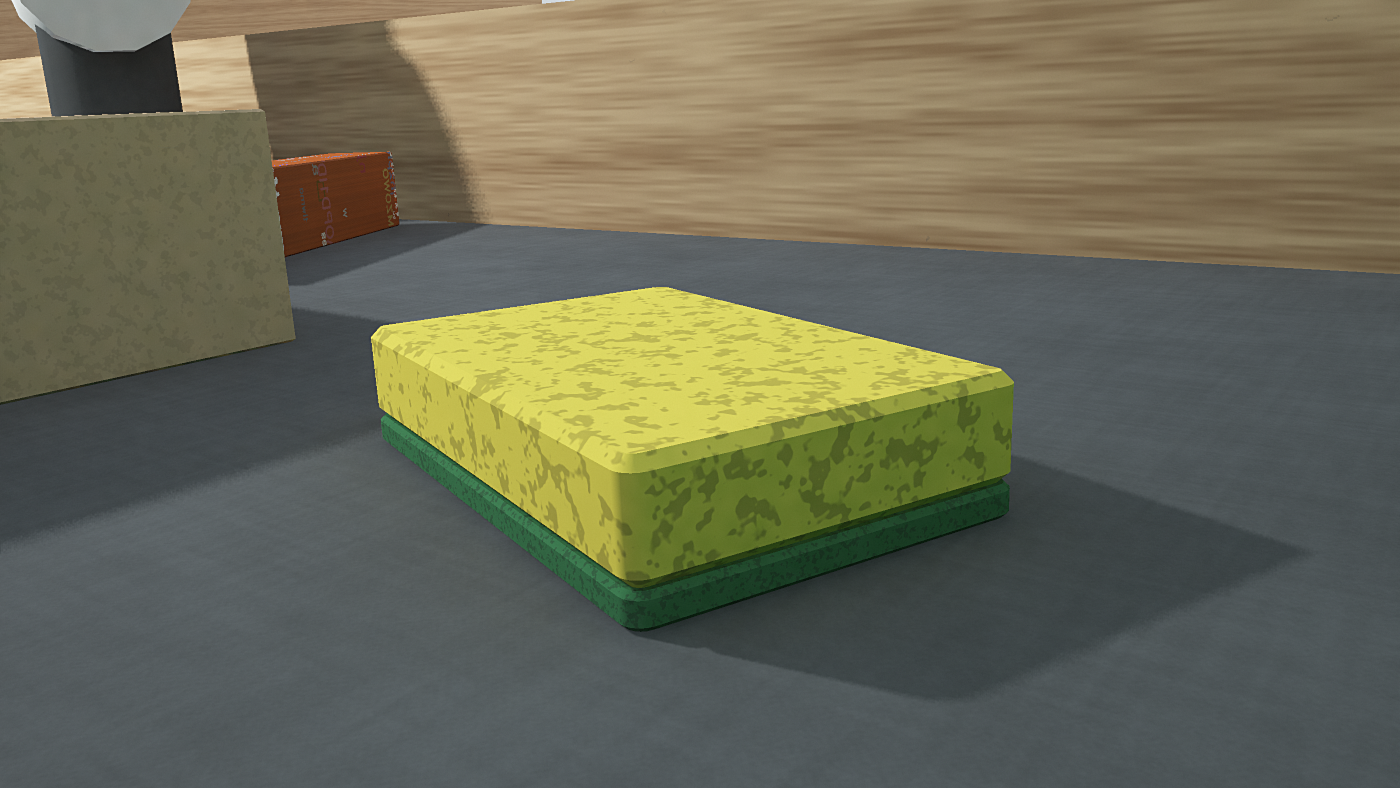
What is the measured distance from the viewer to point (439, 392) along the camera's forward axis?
0.656ft

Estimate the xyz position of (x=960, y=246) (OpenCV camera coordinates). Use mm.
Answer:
(120, -68, 510)

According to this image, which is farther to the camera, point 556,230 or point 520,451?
point 556,230

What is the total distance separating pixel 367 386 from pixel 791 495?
163 mm

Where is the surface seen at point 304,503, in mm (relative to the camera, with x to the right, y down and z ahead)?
(-73, 20, 204)

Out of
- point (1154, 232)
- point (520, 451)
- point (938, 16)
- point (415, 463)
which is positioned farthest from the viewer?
point (938, 16)

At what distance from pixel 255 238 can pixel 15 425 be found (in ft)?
0.30

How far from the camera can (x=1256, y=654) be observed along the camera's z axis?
139 millimetres

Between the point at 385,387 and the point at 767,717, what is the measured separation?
5.13 inches

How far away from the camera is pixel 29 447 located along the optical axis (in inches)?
9.65

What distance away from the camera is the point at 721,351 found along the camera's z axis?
0.20 m

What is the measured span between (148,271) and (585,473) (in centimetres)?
21.1

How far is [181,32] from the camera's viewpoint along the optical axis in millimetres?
3295

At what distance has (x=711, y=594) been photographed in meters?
0.15

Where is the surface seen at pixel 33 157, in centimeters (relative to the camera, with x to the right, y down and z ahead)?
(-16.8, -6.0, 28.0)

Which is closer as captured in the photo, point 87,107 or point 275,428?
point 275,428

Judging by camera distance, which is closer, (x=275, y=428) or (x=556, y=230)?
(x=275, y=428)

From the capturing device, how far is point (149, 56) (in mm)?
699

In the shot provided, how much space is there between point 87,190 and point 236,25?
3.36 meters

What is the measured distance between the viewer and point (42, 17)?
648 millimetres

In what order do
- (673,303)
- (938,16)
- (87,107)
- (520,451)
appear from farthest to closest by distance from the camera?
1. (87,107)
2. (938,16)
3. (673,303)
4. (520,451)

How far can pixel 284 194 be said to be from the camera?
1.760 ft

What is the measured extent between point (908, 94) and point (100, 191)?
343 millimetres
